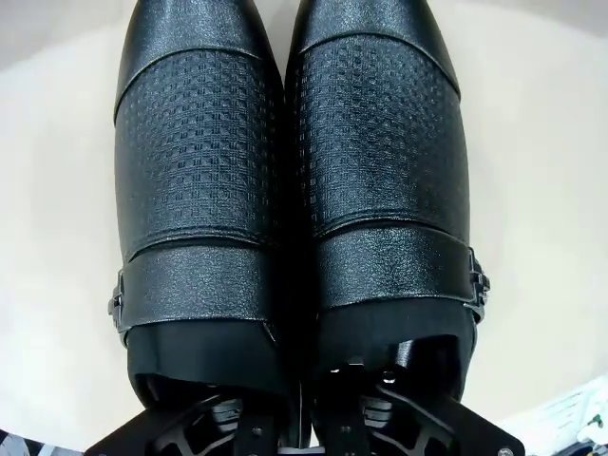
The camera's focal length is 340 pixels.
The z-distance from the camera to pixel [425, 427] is 8 centimetres.
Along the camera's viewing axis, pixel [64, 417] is 22 centimetres out.
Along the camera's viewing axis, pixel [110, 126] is 16 centimetres out.
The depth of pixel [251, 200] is 11 centimetres.
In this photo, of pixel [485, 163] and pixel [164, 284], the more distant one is pixel [485, 163].
